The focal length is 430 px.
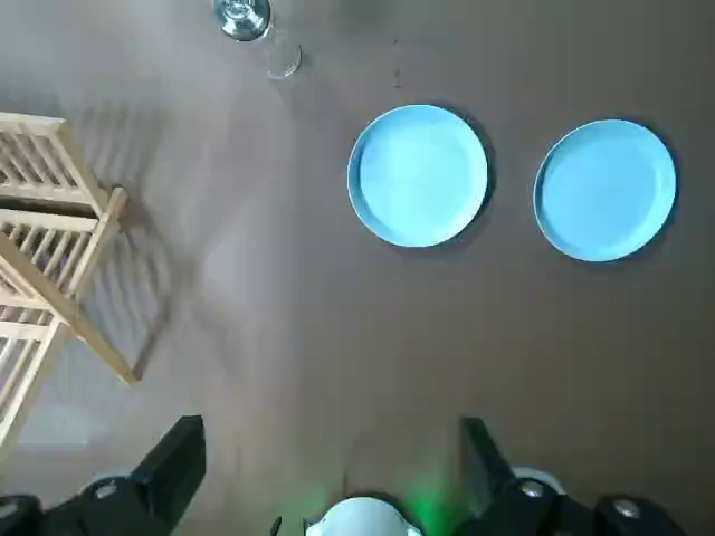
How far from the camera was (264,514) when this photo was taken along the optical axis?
71.1 centimetres

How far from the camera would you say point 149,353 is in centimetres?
66.0

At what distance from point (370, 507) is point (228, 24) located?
2.224ft

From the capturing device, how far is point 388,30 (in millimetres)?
557

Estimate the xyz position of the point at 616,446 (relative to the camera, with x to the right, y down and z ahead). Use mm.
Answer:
(398, 273, 663)

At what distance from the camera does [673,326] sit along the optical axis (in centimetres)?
62.2

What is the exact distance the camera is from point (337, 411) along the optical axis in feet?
2.194

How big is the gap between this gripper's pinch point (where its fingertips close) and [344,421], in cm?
54.8

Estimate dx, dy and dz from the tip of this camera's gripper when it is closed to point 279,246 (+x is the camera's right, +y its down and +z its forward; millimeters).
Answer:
(-104, -88, 463)

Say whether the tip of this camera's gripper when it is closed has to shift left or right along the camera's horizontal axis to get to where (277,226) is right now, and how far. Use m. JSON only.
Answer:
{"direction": "left", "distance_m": 0.107}

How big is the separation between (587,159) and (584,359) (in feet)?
0.948

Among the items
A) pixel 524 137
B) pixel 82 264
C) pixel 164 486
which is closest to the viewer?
pixel 164 486

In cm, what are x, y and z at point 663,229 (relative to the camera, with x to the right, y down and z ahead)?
(42.2, -5.6, 59.5)

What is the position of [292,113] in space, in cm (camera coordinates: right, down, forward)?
(-9.0, -21.1, 58.2)

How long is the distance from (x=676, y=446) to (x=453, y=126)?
593 mm

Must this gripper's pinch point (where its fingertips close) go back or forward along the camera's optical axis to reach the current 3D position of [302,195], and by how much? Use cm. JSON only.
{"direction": "forward", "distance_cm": 44.8}

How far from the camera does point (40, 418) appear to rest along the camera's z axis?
687 millimetres

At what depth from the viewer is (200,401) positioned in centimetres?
67.4

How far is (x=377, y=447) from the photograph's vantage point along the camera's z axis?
679 mm

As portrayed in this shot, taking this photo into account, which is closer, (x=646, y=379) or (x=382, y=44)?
(x=382, y=44)

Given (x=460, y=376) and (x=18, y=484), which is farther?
(x=18, y=484)

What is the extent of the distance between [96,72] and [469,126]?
50.5 cm

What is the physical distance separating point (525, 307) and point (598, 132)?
0.838 feet

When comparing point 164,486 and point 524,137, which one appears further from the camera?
point 524,137

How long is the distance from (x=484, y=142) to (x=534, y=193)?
9.7cm

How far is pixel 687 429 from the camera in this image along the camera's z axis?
25.72 inches

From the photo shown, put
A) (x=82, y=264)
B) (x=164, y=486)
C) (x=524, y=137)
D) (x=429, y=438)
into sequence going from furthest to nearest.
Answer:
(x=429, y=438) → (x=524, y=137) → (x=82, y=264) → (x=164, y=486)
